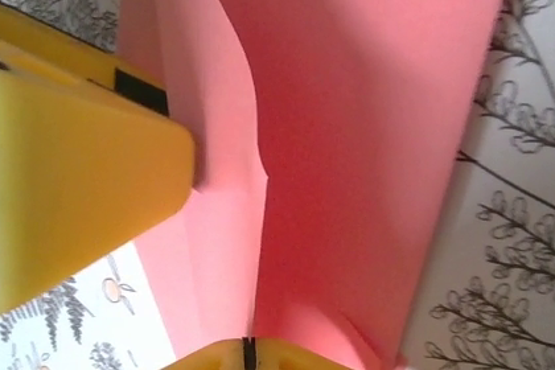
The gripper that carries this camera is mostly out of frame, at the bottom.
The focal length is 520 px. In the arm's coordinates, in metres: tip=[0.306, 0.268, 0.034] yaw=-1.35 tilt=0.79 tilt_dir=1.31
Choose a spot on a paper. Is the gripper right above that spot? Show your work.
Paper: pixel (534, 344)
Spot straight below the gripper: (312, 329)
Offset right in the image ≈ 0.041 m
Offset up in the image ≈ 0.007 m (measured in the arm's xy plane; from this camera angle, the point appears below the landing spot)
Image right, in the arm's axes = (cos(yaw), sin(yaw)) = (cos(-1.35), sin(-1.35)) = (0.219, -0.976)
Image up, in the arm's axes = (-sin(yaw), cos(yaw)) = (0.976, 0.219)
Move = offset right × image right + offset up × image up = 0.041 × (0.219, -0.976) + 0.007 × (0.976, 0.219) = (0.016, -0.038) m
New position = tip + move = (0.306, 0.268) + (0.016, -0.038) = (0.322, 0.230) m
Distance to move = √(0.016² + (-0.038)²) = 0.041 m
Lined up (within 0.02 m)? 0.041 ≥ 0.02, so no
